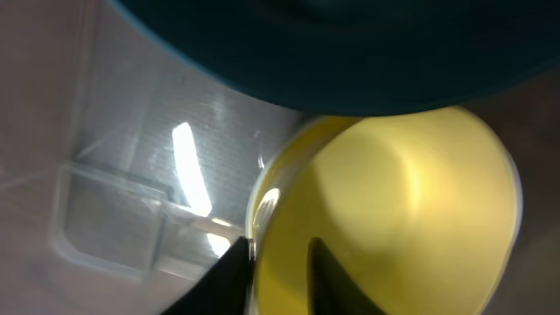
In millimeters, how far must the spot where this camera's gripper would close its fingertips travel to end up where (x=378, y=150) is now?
92

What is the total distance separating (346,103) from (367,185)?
0.090m

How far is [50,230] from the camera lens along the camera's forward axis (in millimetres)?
203

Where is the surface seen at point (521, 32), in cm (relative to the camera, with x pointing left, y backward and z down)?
(-7.6, -8.8, -3.9)

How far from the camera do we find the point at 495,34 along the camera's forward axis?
94mm

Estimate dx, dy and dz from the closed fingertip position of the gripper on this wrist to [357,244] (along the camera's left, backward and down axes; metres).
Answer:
(-0.049, -0.077, 0.019)

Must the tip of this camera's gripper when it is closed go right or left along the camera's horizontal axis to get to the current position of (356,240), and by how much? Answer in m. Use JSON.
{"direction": "right", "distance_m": 0.048}

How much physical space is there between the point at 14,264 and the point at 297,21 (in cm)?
26.7

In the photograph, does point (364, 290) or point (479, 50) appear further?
point (364, 290)

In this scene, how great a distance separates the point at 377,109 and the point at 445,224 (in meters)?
0.104

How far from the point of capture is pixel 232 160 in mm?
182

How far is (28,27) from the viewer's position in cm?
16.1

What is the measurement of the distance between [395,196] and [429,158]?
2.9cm

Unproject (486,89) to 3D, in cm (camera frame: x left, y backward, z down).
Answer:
(-5.9, -7.9, -1.9)

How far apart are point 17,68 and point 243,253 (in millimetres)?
189

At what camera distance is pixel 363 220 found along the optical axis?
0.169 m

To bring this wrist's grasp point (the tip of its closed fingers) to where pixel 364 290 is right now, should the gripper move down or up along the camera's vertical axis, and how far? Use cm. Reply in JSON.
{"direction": "down", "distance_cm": 4.2}

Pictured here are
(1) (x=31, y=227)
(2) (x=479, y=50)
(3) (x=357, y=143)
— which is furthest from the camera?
(1) (x=31, y=227)

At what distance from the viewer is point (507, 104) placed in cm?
16.8

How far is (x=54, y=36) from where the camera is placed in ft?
0.532

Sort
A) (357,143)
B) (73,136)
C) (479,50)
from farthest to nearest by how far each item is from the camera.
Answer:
(73,136), (357,143), (479,50)

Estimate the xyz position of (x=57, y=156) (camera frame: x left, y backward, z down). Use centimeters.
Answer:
(14.5, -18.5, 0.0)

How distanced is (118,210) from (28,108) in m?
0.084

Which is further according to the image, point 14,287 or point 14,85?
point 14,287

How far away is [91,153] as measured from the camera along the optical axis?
0.603 ft

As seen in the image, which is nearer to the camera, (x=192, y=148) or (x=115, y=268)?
(x=192, y=148)

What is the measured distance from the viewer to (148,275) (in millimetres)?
213
